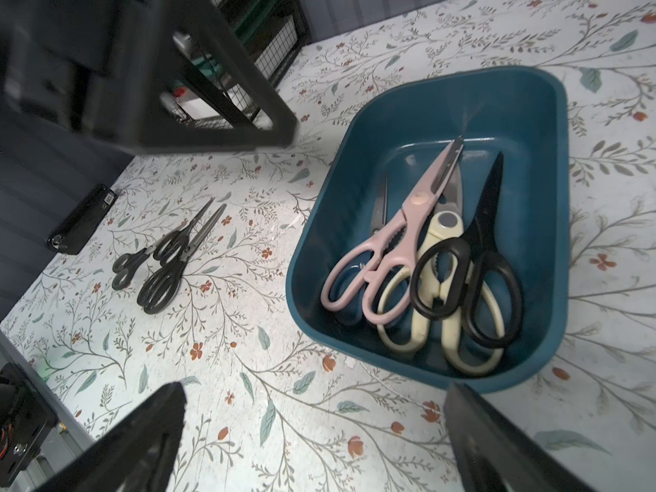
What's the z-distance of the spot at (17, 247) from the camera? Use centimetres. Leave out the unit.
53
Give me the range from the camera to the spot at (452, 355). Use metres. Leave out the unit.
0.19
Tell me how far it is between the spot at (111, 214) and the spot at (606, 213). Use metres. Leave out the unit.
0.76
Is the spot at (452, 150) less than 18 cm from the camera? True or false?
False.
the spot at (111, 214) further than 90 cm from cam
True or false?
False.
